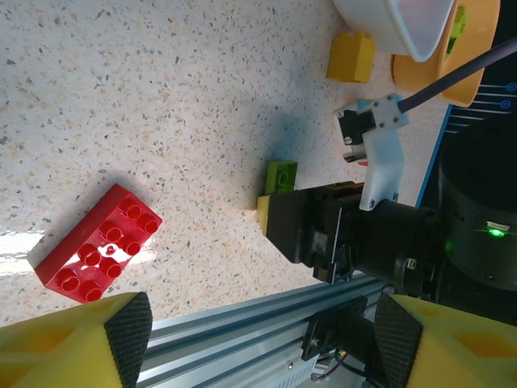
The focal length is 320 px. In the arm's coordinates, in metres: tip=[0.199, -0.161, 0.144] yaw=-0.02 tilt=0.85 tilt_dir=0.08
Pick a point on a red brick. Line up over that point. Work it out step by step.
Red brick: pixel (99, 252)
Going straight down, the gripper lands at: (85, 193)
Offset right in the picture ~ -0.006 m, after correcting for the viewing angle (in raw pixels, the point is right of the landing spot)
Offset up in the picture ~ -0.026 m
Picture right, in the arm's axes = (cos(yaw), sin(yaw)) = (cos(-0.02), sin(-0.02)) = (1.000, -0.020)
Picture up, in the arm's axes = (-sin(yaw), cos(yaw)) = (0.020, 1.000)
Move = offset right * picture right + offset up * picture up = -0.006 * (1.000, -0.020) + (-0.026) * (0.020, 1.000) = (-0.007, -0.026) m
New position = tip + move = (0.199, -0.161) + (-0.007, -0.026) = (0.192, -0.187) m
Distance to move = sqrt((-0.007)**2 + (-0.026)**2) = 0.027 m
Lined up to begin with (within 0.02 m)? 0.027 >= 0.02, so no
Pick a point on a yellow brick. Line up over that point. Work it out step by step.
Yellow brick: pixel (350, 57)
Going straight down, the gripper lands at: (85, 193)
Offset right in the picture ~ 0.244 m
Offset up in the picture ~ 0.072 m
Picture right, in the arm's axes = (cos(yaw), sin(yaw)) = (cos(-0.02), sin(-0.02)) = (1.000, -0.020)
Picture up, in the arm's axes = (-sin(yaw), cos(yaw)) = (0.020, 1.000)
Move = offset right * picture right + offset up * picture up = 0.244 * (1.000, -0.020) + 0.072 * (0.020, 1.000) = (0.245, 0.067) m
New position = tip + move = (0.199, -0.161) + (0.245, 0.067) = (0.444, -0.094) m
Distance to move = sqrt(0.245**2 + 0.067**2) = 0.254 m
Lined up to begin with (within 0.02 m)? 0.254 >= 0.02, so no
